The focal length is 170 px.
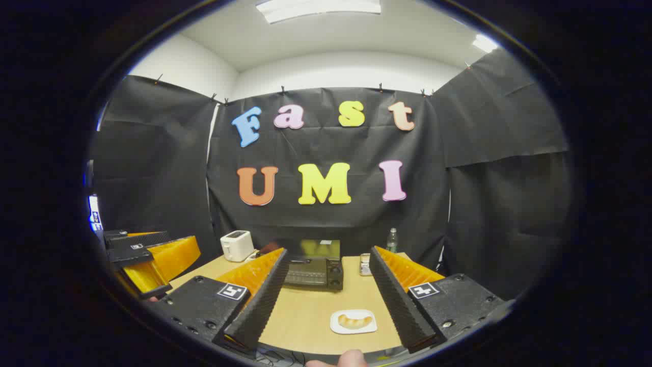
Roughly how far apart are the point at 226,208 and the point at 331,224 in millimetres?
743

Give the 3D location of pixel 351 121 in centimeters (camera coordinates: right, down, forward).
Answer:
(18.7, -55.3, 111.0)

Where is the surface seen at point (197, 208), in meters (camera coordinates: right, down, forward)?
(-0.874, 0.160, 0.842)

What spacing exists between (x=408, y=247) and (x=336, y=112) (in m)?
1.254

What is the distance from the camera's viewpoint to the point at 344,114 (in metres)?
1.114

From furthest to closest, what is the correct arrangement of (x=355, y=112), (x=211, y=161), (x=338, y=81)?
1. (x=338, y=81)
2. (x=355, y=112)
3. (x=211, y=161)

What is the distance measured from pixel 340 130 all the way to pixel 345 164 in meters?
0.285

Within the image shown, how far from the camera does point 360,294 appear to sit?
1.679 feet

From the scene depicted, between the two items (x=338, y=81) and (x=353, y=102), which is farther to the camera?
(x=338, y=81)

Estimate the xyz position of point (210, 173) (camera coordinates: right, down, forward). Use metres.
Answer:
(-0.822, -0.116, 0.939)

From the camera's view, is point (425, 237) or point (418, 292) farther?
point (425, 237)

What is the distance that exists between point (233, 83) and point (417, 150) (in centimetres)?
217.8

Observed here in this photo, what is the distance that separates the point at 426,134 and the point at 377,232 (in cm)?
96.1

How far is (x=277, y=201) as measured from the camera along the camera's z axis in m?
1.069

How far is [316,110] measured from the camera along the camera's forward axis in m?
1.113

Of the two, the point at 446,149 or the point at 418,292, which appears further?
the point at 446,149

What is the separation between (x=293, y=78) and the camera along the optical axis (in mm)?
1326

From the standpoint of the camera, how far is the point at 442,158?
1048mm

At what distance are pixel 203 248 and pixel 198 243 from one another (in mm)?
64

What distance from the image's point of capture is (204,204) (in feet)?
2.905

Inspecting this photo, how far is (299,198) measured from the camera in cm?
107.8

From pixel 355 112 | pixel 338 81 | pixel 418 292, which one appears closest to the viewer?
pixel 418 292

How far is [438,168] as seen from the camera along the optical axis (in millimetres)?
1043
